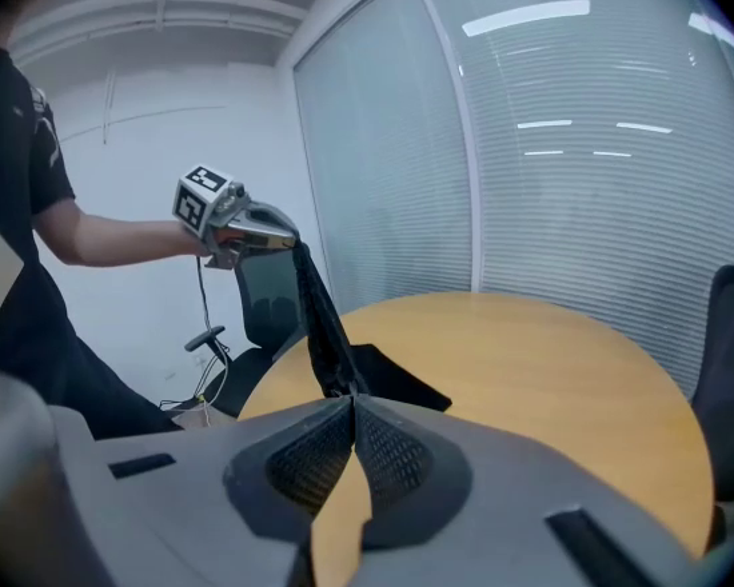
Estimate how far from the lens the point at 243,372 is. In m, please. 0.859 metres
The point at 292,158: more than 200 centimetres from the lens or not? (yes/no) no
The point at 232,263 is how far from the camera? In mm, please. 306 millimetres
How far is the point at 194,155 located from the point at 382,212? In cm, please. 127.4 centimetres
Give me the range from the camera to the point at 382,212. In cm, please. 100.0 centimetres
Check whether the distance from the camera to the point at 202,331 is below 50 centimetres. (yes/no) no
